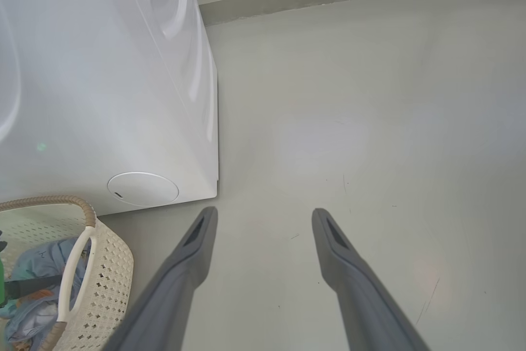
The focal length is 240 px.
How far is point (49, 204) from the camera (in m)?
0.35
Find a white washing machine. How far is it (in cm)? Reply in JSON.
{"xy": [91, 97], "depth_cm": 23.6}
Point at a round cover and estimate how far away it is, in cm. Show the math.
Location: (142, 188)
Edges: (107, 186), (178, 192)
Apparent size = √((178 - 107)² + (192 - 186)²) = 71 px
Physical size ≈ 10.6 cm
Distance from the camera = focal length × physical size / apparent size = 240 × 10.6 / 71 = 35.8 cm
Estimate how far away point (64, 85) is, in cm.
22.2
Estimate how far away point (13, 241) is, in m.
0.39
